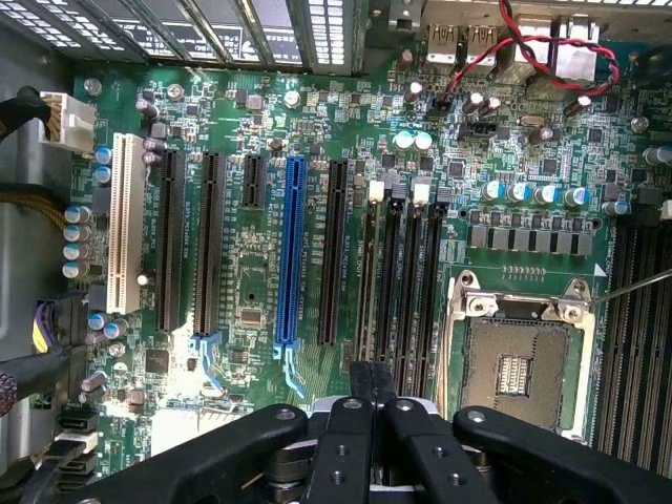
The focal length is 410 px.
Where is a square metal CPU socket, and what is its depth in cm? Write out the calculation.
Pixel: (517, 352)
Opposite edges: (466, 363), (565, 377)
Size in pixels = sqrt((565 - 466)^2 + (377 - 363)^2) = 100 px
Physical size ≈ 5.1 cm
Depth = focal length * physical size / size in pixels = 410 * 5.1 / 100 = 20.9 cm
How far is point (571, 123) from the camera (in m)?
0.200
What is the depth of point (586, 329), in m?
0.204
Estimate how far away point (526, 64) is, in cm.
17.5
